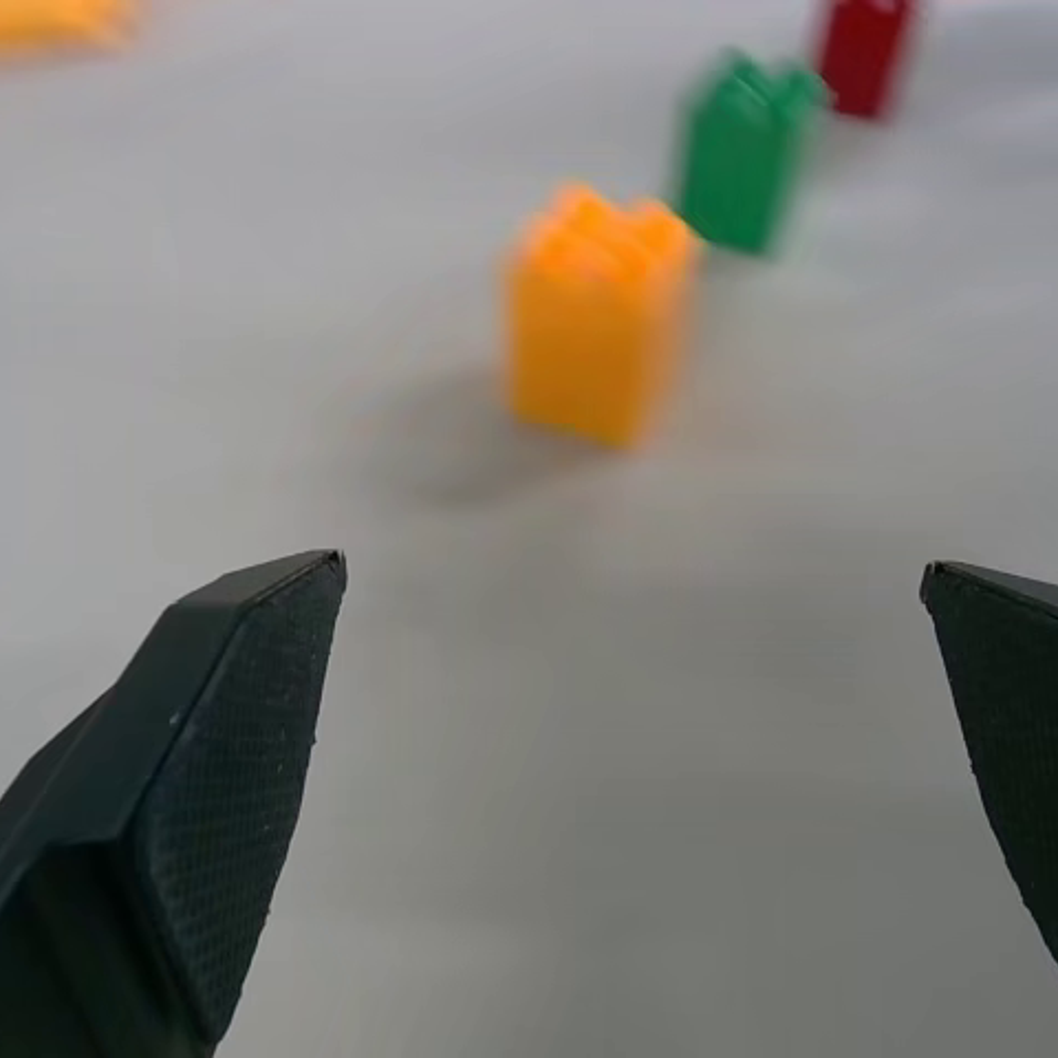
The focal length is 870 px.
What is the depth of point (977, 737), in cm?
9.0
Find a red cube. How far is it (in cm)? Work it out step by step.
Pixel: (871, 45)
Endpoints: (820, 45), (904, 62)
Apparent size = √((904 - 820)² + (62 - 45)²) = 86 px
Physical size ≈ 2.9 cm
Depth = focal length · physical size / apparent size = 870 · 2.9 / 86 = 29.3 cm
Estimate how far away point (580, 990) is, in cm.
8.5
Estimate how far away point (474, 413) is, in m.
0.197
